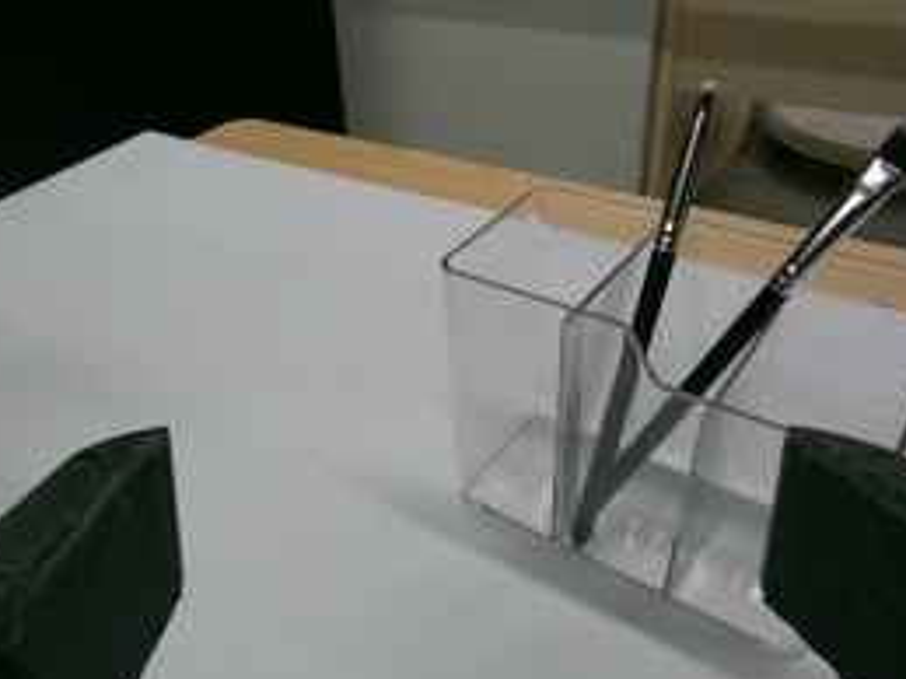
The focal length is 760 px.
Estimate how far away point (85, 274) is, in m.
0.456
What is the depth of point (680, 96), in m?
1.405
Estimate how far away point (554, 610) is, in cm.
25.0
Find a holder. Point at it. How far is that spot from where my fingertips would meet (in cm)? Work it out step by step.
Where the fingertips would meet: at (463, 464), depth ≈ 11.2 cm
Holder: at (834, 376), depth ≈ 23.3 cm
Forward = object depth − fingertip depth = 23.3 − 11.2 = 12.1 cm
Right of the fingertips ≈ 12.4 cm
Down from the fingertips ≈ -2.0 cm
Distance = √(forward² + right² + down²) = √(12.1² + 12.4² + (-2.0)²) = 17.4 cm
